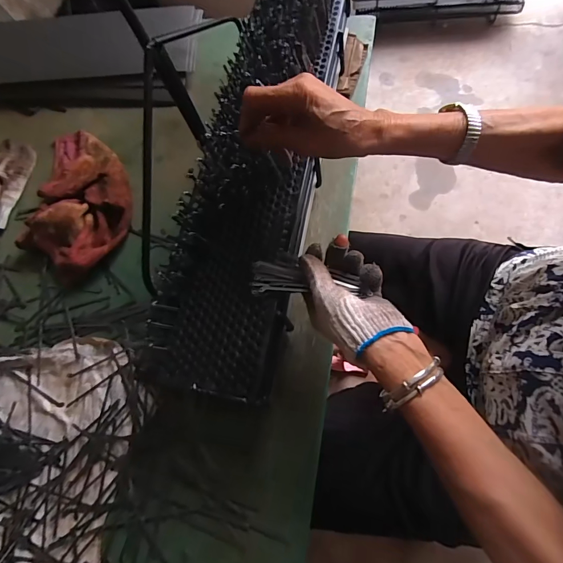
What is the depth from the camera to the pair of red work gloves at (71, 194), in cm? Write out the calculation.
Edge pixels: (105, 143), (57, 267)
Physical size across the view ≈ 21.0 cm
Size in pixels = sqrt((105 - 57)^2 + (267 - 143)^2) = 133 px
Focal length ≈ 360 px
Depth = focal length * physical size / size in pixels = 360 * 21.0 / 133 = 56.8 cm
